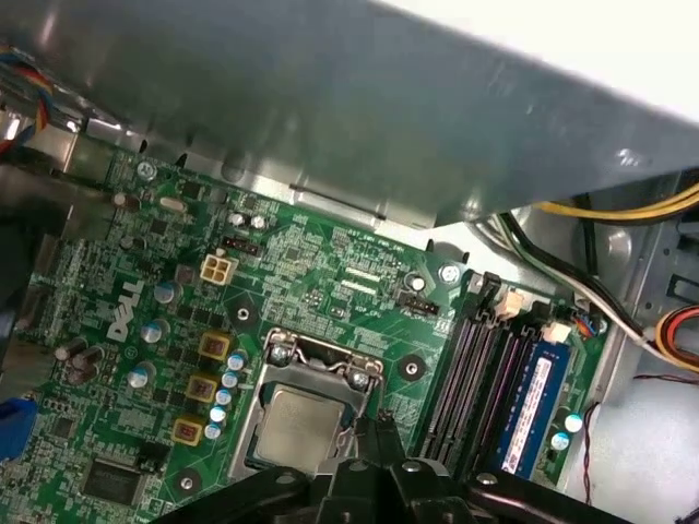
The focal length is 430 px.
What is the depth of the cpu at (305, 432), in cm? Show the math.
True size ≈ 3.2 cm
Edge pixels: (262, 420), (336, 441)
Size in pixels = sqrt((336 - 262)^2 + (441 - 420)^2) = 77 px
Distance = focal length * true size / size in pixels = 430 * 3.2 / 77 = 17.9 cm
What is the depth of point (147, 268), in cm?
17.8
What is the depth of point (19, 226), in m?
0.116
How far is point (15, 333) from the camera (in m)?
0.173
